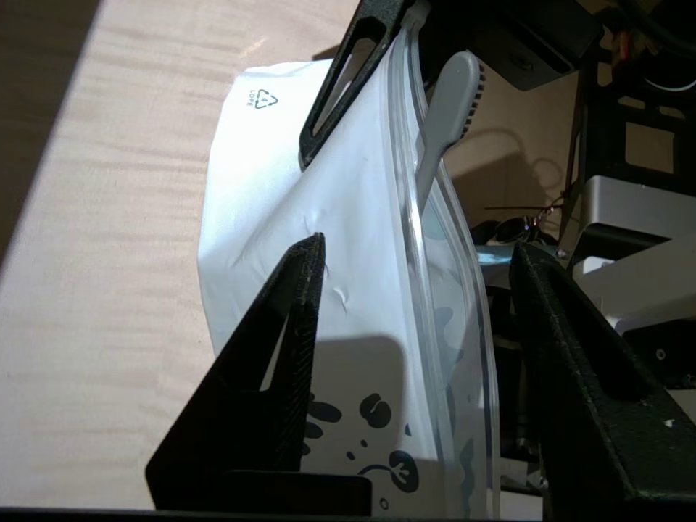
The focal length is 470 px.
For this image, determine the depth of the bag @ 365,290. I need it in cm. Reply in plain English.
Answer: From where the picture was taken, the bag @ 365,290 is about 13.6 cm away.
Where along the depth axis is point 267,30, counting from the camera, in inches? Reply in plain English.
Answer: Point 267,30 appears at a camera distance of 11.3 in.
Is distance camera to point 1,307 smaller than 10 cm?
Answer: Nope.
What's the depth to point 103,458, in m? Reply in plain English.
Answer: The z-distance from the camera to point 103,458 is 0.215 m.
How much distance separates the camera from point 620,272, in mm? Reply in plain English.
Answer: The camera is separated from point 620,272 by 367 mm.
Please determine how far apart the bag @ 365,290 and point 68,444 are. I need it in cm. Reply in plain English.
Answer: In the real scene, the bag @ 365,290 and point 68,444 are separated by 16.7 cm, point to point.
